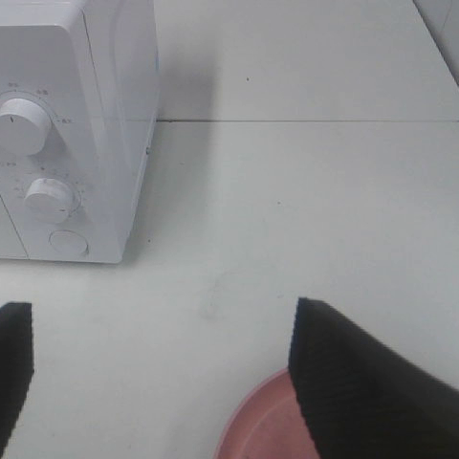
<question>how much up/down does the arm need to go, in the gripper frame, to face the microwave at <5, 112> straight on
(in millimeters)</question>
<answer>19mm up</answer>
<question>wrist view, how much up or down to line the jaws with the pink plate at <267, 427> (millimeters)?</question>
<answer>206mm down</answer>
<question>Measure the sideways offset of the pink plate at <267, 427> from the jaws. (in millimeters)</question>
<answer>82mm to the right</answer>
<question>The microwave at <5, 112> is to the right of the end effector, true? Yes or no?</question>
<answer>No</answer>
